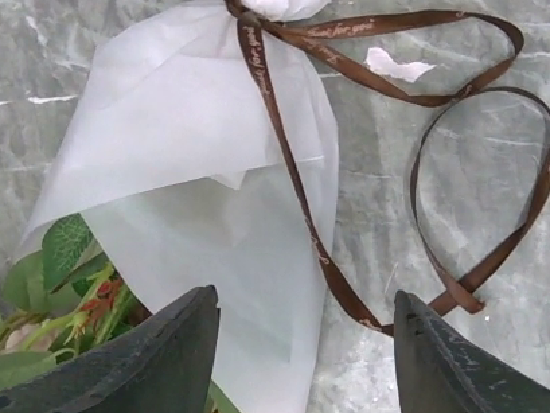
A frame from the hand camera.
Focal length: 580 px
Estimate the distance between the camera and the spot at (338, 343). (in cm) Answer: ~29.4 cm
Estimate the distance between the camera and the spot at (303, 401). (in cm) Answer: ~29.5 cm
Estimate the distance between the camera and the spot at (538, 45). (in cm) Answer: ~26.8 cm
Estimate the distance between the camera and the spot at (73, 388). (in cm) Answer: ~8.5 cm
